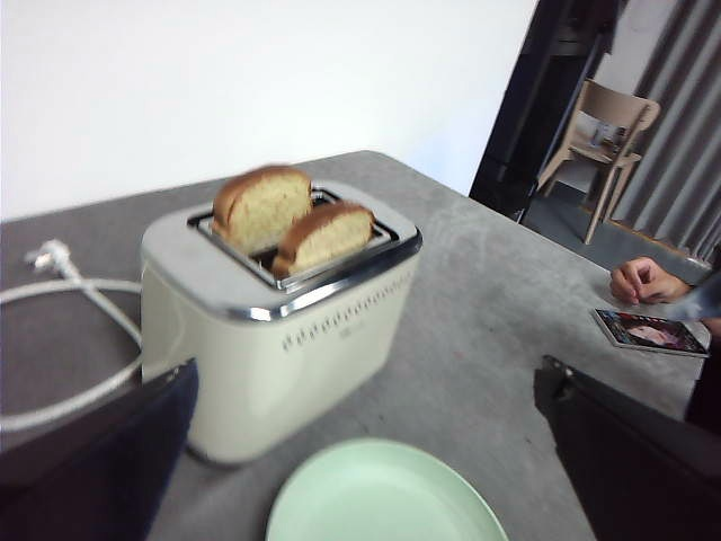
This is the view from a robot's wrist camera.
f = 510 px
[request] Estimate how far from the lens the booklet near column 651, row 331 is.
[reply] 0.785 m.
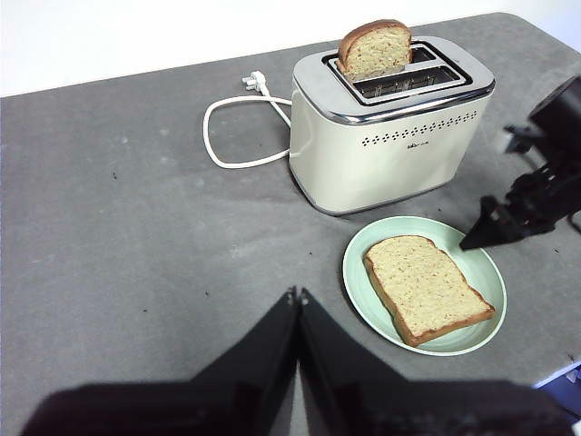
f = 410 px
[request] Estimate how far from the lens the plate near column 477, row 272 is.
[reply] 0.533 m.
